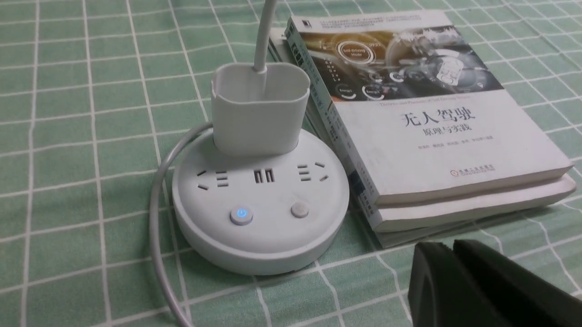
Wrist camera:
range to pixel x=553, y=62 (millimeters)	533
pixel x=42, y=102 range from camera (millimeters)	379
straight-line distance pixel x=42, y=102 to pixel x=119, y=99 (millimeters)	66
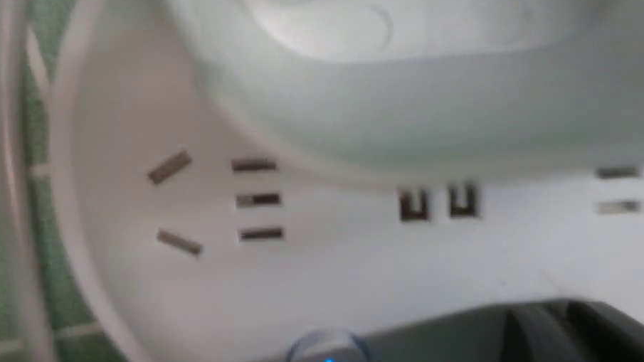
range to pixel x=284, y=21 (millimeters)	104
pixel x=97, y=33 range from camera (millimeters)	100
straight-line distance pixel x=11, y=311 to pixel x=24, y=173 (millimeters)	33
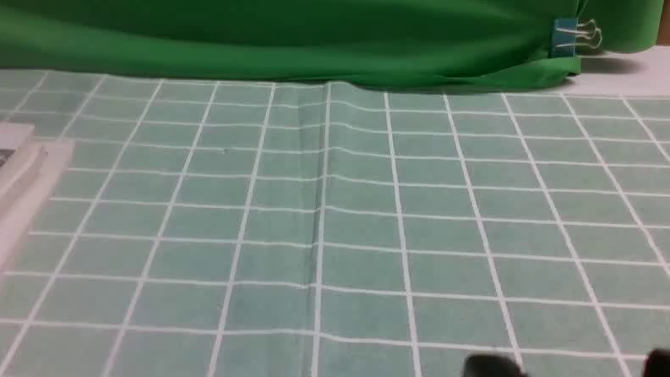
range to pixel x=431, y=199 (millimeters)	467
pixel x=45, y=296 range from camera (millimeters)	374
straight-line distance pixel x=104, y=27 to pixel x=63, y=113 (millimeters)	102
